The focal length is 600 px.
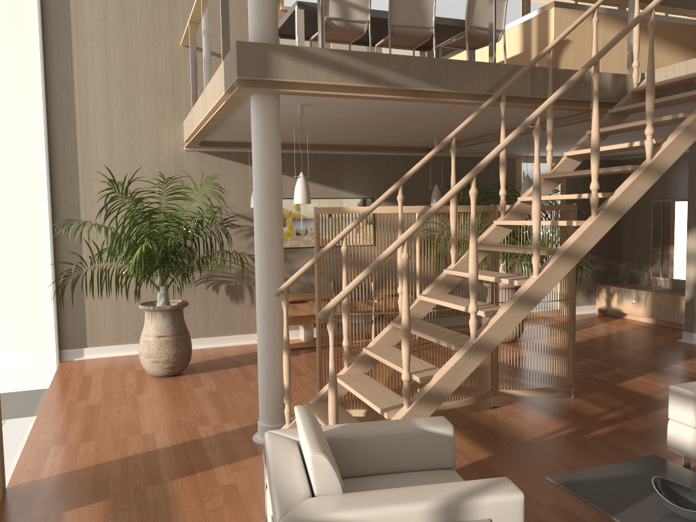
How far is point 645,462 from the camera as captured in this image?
10.1 ft

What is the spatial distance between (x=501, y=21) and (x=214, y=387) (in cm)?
423

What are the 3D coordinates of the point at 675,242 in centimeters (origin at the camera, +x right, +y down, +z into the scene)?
(465, -27, 856)

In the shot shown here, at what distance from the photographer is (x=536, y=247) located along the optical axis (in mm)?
3468

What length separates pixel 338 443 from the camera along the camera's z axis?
2.75m

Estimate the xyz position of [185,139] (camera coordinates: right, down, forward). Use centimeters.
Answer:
(-188, -140, 696)

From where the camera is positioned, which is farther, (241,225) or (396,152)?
(396,152)

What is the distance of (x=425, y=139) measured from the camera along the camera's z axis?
729 cm

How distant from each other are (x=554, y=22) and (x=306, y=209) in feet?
11.5

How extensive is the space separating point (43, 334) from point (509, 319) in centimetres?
433

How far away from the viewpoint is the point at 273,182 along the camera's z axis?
4.10 metres

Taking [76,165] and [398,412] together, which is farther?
[76,165]

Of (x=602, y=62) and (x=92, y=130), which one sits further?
(x=92, y=130)

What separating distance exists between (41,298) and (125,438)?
194cm

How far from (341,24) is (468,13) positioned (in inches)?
44.6

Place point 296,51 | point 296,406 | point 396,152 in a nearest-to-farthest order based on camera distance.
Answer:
point 296,406 < point 296,51 < point 396,152

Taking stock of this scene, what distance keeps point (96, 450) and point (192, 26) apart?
13.9 ft

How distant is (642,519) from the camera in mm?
2506

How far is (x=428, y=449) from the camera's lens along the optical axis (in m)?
2.82

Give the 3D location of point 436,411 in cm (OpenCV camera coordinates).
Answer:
(71, 121, 484)

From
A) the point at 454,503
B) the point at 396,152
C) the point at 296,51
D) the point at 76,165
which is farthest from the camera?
the point at 396,152

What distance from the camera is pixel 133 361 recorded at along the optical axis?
22.0 ft

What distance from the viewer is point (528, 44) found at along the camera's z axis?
6.26m
